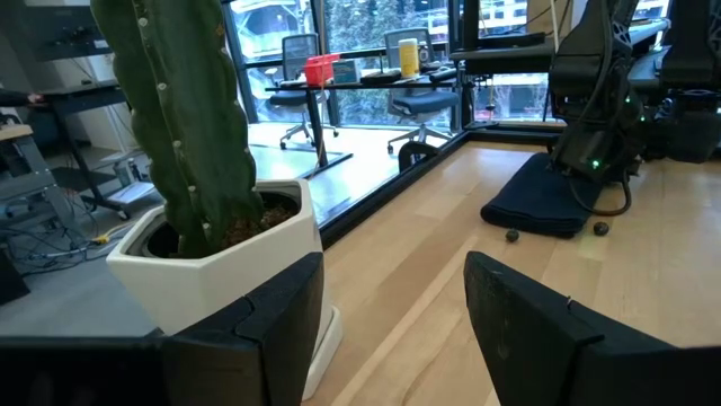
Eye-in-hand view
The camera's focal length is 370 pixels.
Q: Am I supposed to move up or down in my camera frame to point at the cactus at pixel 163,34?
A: Up.
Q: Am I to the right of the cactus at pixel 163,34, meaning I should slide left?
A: Yep.
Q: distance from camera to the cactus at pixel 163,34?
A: Approximately 193 mm.
